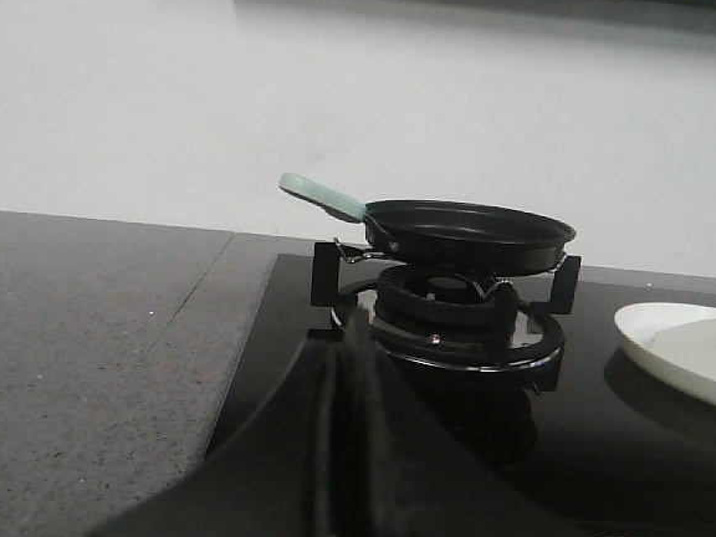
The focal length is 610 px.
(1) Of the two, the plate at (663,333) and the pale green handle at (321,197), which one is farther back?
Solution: plate
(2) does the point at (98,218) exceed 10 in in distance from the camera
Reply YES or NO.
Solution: YES.
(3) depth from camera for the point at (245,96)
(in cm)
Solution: 69.1
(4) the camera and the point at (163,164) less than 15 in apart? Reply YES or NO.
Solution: NO.
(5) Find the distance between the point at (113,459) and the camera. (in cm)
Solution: 28.9
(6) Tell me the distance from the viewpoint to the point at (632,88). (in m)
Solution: 0.706
